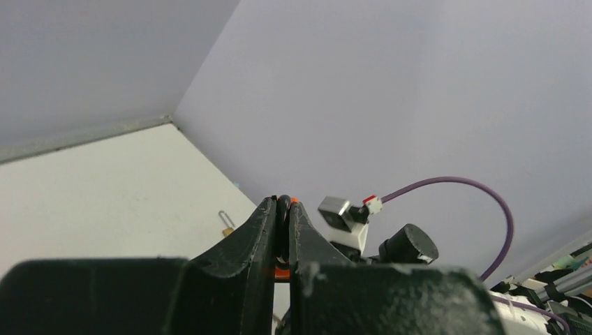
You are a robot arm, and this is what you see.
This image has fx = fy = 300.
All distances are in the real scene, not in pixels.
distance the spot at pixel (256,19) to the spot at pixel (158,145) - 414 millimetres
closer to camera (the spot at pixel (19,293) vs the spot at pixel (256,19)) - the spot at pixel (19,293)
the spot at pixel (56,16)–the spot at pixel (126,204) distance - 342 millimetres
the spot at pixel (158,145) camera distance - 787 millimetres
shallower of the spot at pixel (255,234) and the spot at pixel (56,16) - the spot at pixel (255,234)
the spot at pixel (304,116) z-depth - 807 millimetres
